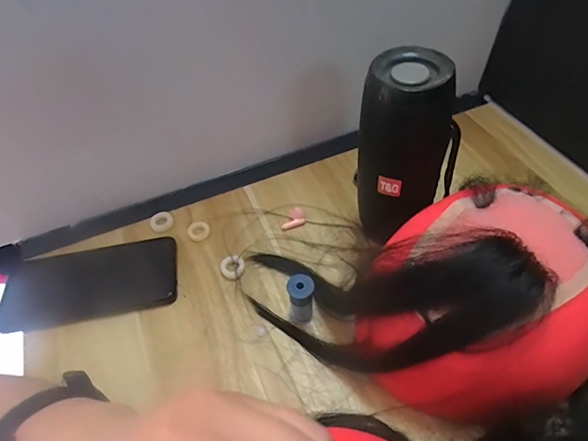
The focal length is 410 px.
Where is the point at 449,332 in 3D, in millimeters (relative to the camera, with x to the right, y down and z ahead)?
(97, 70, 254)

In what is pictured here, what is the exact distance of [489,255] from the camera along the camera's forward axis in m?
0.25

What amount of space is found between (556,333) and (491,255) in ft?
0.20

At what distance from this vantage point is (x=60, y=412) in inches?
8.62

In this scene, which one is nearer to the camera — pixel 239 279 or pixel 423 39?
pixel 239 279

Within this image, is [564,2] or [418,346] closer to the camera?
[418,346]

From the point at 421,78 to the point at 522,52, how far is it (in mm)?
355

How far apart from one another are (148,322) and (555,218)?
338 mm

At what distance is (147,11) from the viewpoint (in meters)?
0.21

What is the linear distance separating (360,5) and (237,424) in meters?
0.40

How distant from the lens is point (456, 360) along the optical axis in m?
0.26

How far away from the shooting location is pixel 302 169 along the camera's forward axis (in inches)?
19.44

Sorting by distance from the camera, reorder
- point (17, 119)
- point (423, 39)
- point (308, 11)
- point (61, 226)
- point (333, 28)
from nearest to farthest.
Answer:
1. point (17, 119)
2. point (308, 11)
3. point (333, 28)
4. point (61, 226)
5. point (423, 39)

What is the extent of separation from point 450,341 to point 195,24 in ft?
0.84

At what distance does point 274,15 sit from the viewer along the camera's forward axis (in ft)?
1.09

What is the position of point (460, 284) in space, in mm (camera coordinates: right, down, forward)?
(103, 40, 252)

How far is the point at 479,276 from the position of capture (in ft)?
0.81

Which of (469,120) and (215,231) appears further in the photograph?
(469,120)

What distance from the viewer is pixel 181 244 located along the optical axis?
1.420 ft

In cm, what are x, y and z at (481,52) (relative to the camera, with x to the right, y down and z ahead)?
(24.0, -21.5, 52.2)

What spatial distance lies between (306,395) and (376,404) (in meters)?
0.06

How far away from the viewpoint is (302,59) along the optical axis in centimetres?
40.9

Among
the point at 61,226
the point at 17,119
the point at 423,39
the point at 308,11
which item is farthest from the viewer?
the point at 423,39
